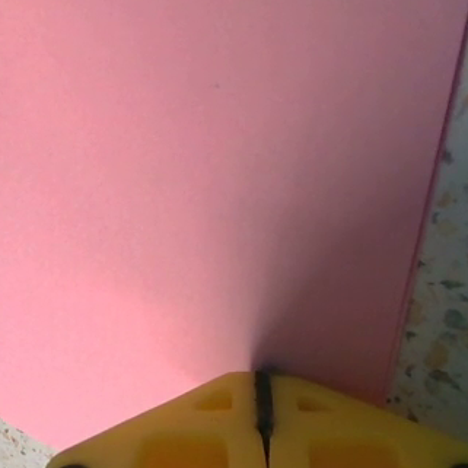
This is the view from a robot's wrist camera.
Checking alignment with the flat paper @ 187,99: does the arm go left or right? Left.
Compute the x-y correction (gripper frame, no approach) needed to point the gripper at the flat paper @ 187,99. 12 mm left / 48 mm up.
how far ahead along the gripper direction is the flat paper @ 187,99 9 mm.
